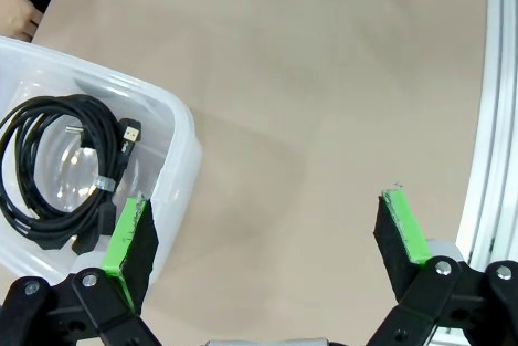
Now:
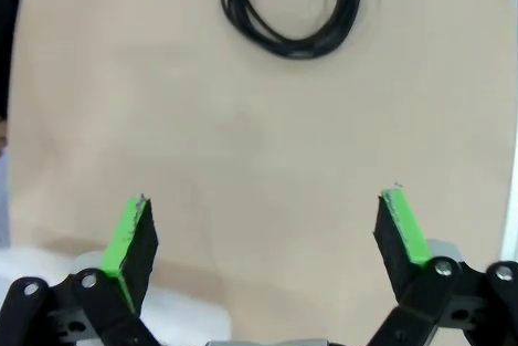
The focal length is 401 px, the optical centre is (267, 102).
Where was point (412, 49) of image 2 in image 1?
out of view
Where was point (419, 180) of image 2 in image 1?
[400, 54]
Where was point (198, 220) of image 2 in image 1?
[199, 63]
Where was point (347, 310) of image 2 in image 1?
[321, 169]
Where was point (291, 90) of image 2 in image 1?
out of view
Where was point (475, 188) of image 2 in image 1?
[452, 70]
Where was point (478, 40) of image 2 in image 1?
out of view
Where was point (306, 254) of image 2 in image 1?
[290, 103]
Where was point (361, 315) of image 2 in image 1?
[335, 178]
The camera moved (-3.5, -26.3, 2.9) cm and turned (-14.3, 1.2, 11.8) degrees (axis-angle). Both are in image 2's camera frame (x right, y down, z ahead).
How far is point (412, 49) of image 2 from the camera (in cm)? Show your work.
In image 1: out of view, so can't triangulate
Depth by eye: about 37.8 cm
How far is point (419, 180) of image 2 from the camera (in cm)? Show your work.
In image 1: (400, 54)
Lens distortion: too large to triangulate
Depth by eye: about 37.2 cm
